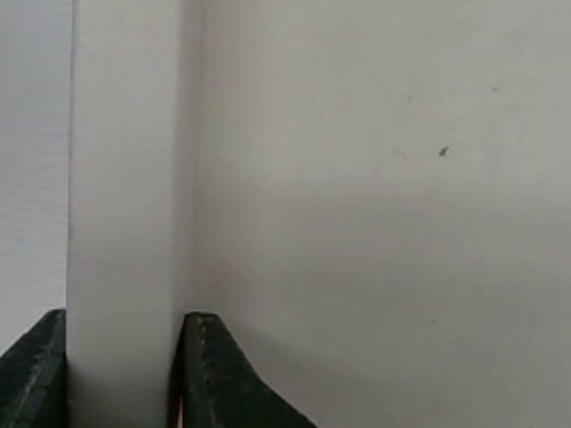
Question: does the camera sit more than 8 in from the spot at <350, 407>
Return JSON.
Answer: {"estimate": false}

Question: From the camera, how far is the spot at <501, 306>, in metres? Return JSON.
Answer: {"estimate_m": 0.154}

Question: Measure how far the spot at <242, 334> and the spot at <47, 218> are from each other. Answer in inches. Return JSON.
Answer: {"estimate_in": 10.1}

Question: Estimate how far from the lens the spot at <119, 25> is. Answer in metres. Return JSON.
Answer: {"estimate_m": 0.113}

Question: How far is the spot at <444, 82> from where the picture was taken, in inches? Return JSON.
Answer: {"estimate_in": 5.8}

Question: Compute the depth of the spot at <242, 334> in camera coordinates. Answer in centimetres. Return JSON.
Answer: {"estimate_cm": 15.1}

